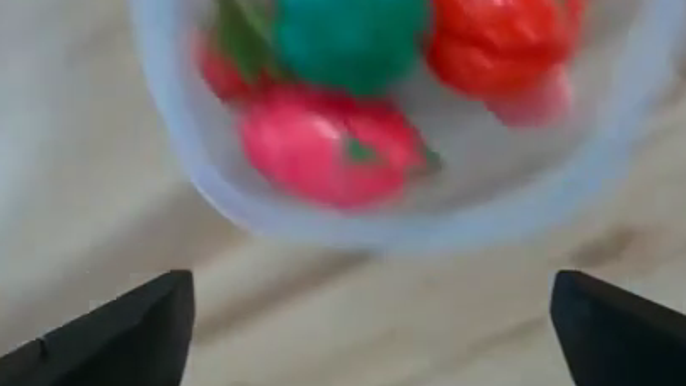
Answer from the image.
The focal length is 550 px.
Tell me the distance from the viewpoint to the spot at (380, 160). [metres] 0.186 m
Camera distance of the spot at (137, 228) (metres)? 0.239 m
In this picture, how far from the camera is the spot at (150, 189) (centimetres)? 23.0 cm
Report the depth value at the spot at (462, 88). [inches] 7.0 in
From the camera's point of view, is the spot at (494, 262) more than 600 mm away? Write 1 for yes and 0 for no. 0
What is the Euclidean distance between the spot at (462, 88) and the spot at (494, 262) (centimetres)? 12.2 cm
